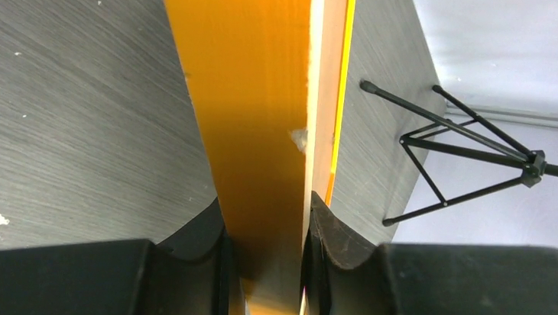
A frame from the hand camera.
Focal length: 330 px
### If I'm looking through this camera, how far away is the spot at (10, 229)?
26.2 centimeters.

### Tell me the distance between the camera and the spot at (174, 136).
34.7 centimeters.

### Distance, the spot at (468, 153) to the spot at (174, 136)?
55.3 centimeters.

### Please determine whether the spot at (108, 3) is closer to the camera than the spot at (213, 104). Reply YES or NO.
NO.

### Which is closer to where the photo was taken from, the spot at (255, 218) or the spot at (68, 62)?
The spot at (255, 218).

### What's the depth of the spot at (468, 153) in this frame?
62.9 centimeters.

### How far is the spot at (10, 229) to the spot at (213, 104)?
29.2 centimeters.

